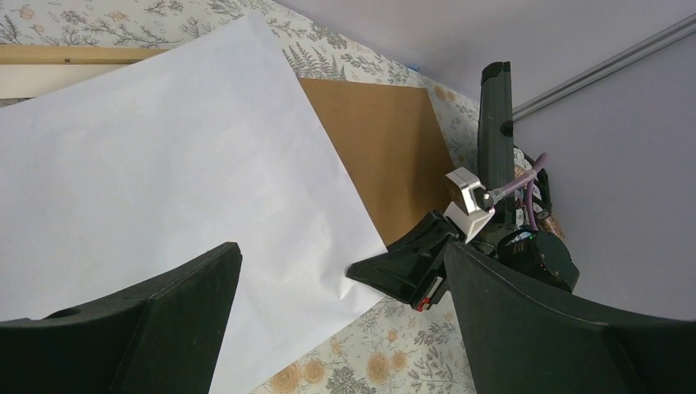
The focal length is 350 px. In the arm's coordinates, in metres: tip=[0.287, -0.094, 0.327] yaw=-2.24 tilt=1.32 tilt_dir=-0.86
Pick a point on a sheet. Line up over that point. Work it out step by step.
Sheet: at (146, 176)
Going straight down, the gripper lands at: (183, 305)
Offset right in the picture ≈ -0.065 m
Offset up in the picture ≈ 0.130 m
Picture right, in the arm's axes = (cos(yaw), sin(yaw)) = (cos(-2.24), sin(-2.24)) = (-0.620, -0.784)
Picture up, in the arm's axes = (-sin(yaw), cos(yaw)) = (0.784, -0.620)
Move = offset right * picture right + offset up * picture up = -0.065 * (-0.620, -0.784) + 0.130 * (0.784, -0.620) = (0.142, -0.030) m
Target = tip + move = (0.287, -0.094) + (0.142, -0.030) = (0.429, -0.124) m
Length of the move = sqrt(0.142^2 + (-0.030)^2) = 0.145 m
Already lined up (within 0.02 m)? 0.145 >= 0.02, so no
